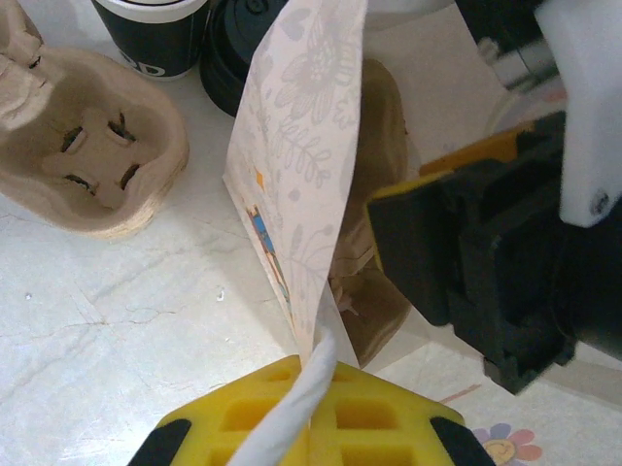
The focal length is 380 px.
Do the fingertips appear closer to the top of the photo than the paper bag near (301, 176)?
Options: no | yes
no

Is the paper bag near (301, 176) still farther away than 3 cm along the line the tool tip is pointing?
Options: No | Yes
No

